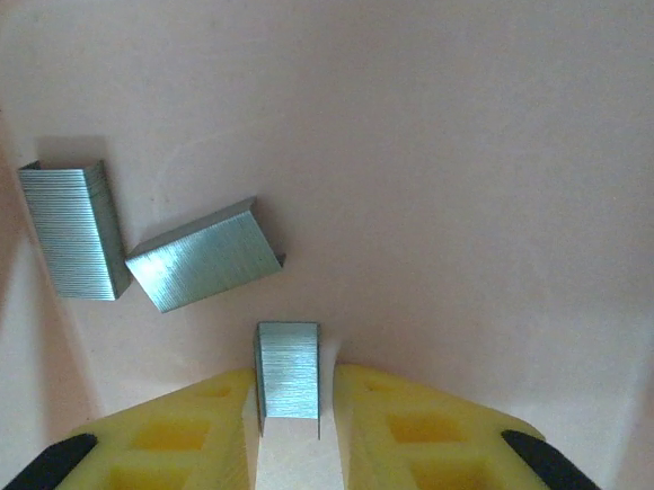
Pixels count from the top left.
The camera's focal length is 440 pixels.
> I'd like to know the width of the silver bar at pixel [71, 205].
about 1.4 cm
